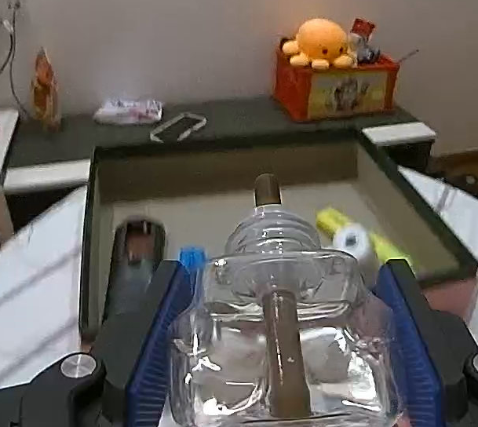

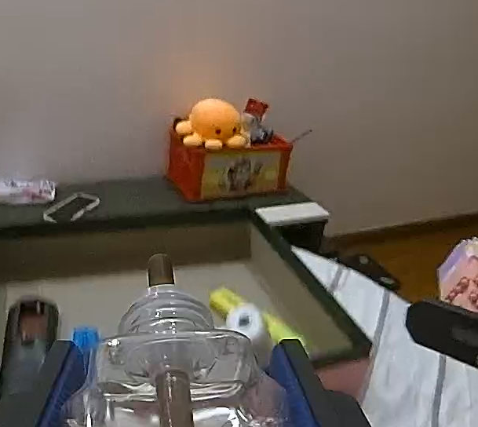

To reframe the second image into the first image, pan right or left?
left
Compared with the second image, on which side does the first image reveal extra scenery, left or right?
left
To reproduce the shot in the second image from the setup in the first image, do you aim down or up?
up
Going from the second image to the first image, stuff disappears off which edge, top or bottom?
top
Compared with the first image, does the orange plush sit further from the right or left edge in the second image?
right
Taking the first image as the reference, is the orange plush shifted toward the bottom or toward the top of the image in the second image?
toward the bottom
